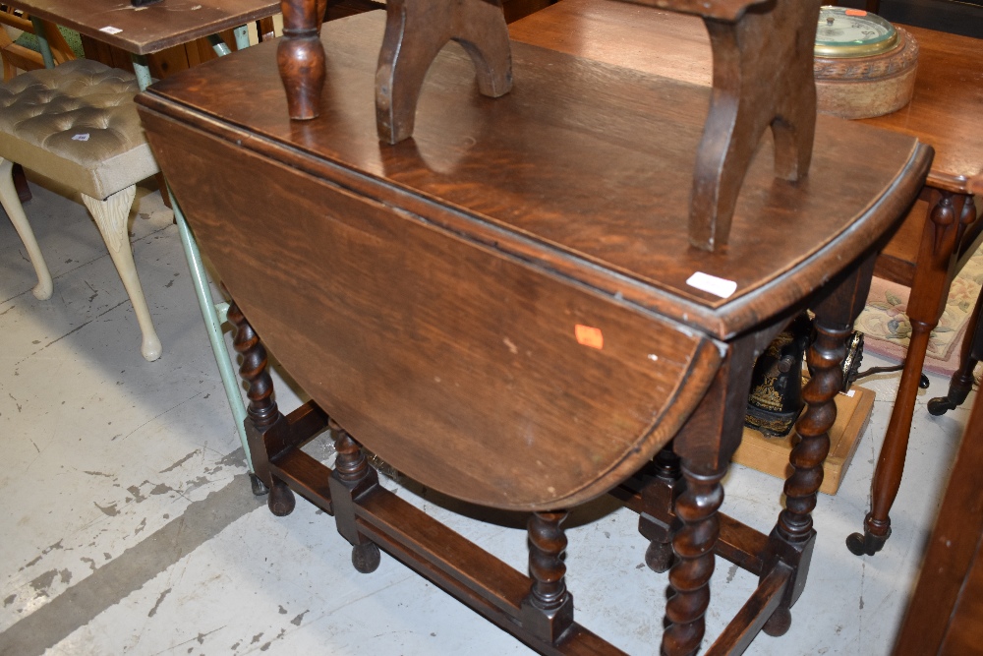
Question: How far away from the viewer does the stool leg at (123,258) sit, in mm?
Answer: 2800 millimeters

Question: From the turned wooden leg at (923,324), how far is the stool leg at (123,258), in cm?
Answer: 147.7 centimeters

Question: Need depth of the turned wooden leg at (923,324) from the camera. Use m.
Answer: 2.204 meters

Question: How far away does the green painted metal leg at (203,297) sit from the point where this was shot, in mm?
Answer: 2432 millimeters

